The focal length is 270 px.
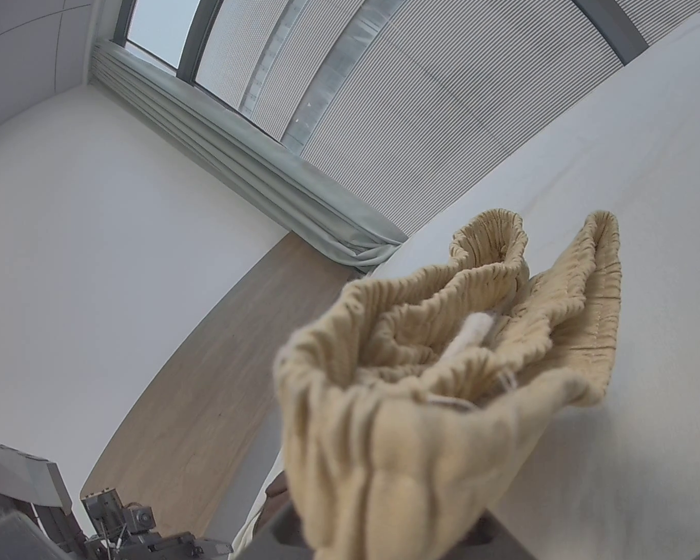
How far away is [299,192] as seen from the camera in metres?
1.264

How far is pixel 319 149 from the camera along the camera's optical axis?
1240 mm

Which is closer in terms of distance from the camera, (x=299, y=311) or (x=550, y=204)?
(x=550, y=204)

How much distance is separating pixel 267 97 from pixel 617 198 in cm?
148.2

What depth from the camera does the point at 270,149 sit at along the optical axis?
46.75 inches

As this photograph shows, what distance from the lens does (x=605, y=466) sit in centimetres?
12.1

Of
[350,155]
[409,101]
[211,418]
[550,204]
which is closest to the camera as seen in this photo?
[550,204]

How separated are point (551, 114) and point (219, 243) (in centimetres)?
154.4

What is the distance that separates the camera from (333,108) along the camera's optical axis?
44.90 inches

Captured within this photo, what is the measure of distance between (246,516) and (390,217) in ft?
4.563

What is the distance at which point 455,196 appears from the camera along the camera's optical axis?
1.158 metres

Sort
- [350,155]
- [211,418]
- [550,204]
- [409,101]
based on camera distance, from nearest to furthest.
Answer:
[550,204]
[211,418]
[409,101]
[350,155]

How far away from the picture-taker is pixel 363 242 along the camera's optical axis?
4.320 feet

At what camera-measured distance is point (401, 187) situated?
1241mm

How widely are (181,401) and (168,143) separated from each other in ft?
4.776

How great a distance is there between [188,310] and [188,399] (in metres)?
0.353

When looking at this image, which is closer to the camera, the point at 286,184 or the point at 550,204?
the point at 550,204

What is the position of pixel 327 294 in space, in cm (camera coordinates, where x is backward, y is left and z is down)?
(-128.1, 11.0, 6.8)

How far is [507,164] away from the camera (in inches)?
31.75

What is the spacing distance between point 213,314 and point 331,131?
3.191 ft

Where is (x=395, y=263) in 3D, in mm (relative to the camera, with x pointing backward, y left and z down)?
(-1116, -192, -71)

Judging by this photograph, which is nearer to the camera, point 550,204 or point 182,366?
point 550,204

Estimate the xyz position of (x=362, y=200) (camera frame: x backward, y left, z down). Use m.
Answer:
(-1.271, -0.056, -0.381)
